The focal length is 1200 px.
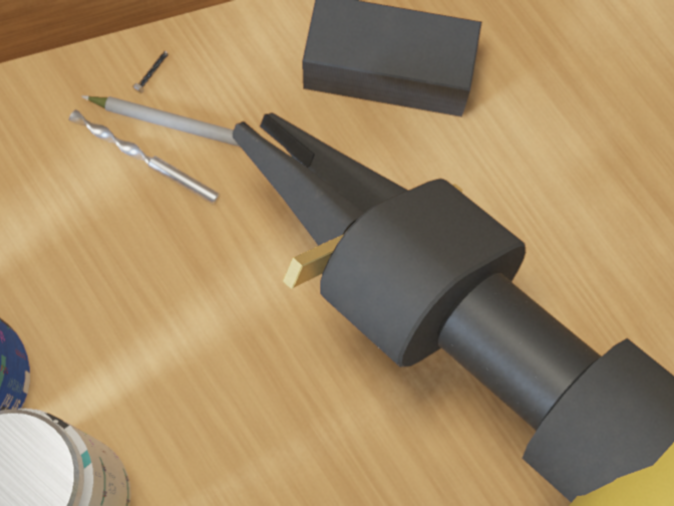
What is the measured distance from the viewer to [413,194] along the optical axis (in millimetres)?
531

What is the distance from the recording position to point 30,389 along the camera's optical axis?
62.8 centimetres

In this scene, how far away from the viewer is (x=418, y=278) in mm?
498

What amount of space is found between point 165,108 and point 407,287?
0.759 feet

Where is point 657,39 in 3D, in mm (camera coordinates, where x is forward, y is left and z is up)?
(683, -180, 120)

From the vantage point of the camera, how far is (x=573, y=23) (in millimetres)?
685

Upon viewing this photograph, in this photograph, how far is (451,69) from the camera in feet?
2.077

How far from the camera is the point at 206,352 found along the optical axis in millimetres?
634

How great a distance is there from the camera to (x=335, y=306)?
1.732 feet

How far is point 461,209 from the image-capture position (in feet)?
1.755

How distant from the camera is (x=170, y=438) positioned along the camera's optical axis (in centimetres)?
62.3

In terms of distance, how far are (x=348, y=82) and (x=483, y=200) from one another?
97mm

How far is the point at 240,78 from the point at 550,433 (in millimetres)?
292

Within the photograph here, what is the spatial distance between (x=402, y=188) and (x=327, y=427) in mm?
141

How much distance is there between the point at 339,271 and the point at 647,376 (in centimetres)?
13.3

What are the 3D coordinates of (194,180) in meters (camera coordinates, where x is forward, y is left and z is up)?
(0.651, 0.078, 0.039)

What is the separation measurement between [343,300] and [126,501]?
0.555ft

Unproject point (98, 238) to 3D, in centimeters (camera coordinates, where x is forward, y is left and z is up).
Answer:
(64.9, 12.9, 0.8)
